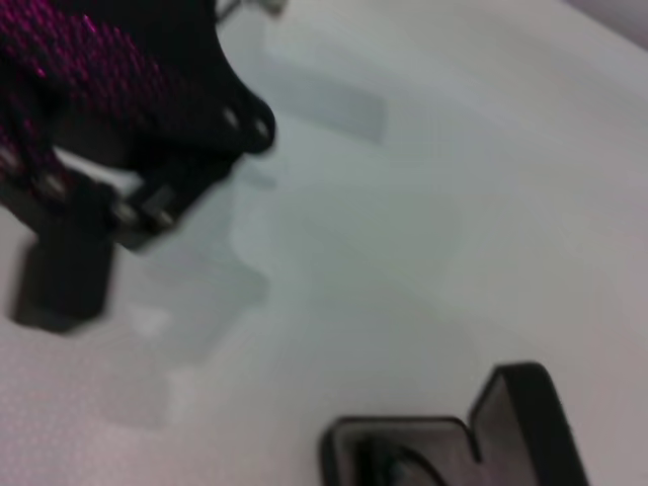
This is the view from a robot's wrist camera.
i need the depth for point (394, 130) Approximately 38.8 cm.
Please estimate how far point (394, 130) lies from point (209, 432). Around 22.6 cm.
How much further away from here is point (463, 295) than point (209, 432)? Roughly 10.2 cm farther from the camera.
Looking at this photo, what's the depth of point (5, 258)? Maybe 23.4 cm.
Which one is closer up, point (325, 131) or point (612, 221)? Point (325, 131) is nearer the lens.
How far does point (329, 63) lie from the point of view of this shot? The depth is 39.1 cm.
